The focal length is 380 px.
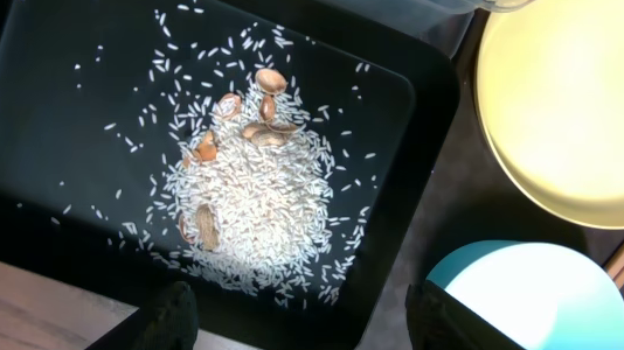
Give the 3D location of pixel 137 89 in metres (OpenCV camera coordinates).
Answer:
(-0.107, -0.052, 0.226)

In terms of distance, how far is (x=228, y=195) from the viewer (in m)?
0.229

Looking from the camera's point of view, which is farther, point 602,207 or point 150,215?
point 602,207

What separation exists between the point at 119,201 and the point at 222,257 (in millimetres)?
73

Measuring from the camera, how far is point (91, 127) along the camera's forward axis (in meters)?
0.227

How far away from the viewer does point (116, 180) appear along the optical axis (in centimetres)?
23.1

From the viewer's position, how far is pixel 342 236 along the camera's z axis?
24.9 cm

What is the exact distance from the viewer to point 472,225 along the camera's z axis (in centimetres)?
25.5

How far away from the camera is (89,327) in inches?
9.57

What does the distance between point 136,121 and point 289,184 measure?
0.102 metres

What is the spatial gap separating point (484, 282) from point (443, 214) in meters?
0.053

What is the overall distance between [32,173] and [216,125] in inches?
4.66

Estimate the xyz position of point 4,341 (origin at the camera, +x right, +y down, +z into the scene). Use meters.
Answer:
(-0.200, 0.108, 0.239)

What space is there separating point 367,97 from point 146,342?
0.200 metres

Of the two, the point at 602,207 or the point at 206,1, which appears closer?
the point at 206,1

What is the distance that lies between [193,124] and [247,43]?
0.059m

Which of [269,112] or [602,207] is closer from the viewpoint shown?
[269,112]

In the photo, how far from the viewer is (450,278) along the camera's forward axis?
0.222 metres

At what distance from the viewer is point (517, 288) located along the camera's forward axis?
0.843ft

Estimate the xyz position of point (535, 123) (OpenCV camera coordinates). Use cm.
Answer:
(14.4, -3.4, 24.8)

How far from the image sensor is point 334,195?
0.802ft
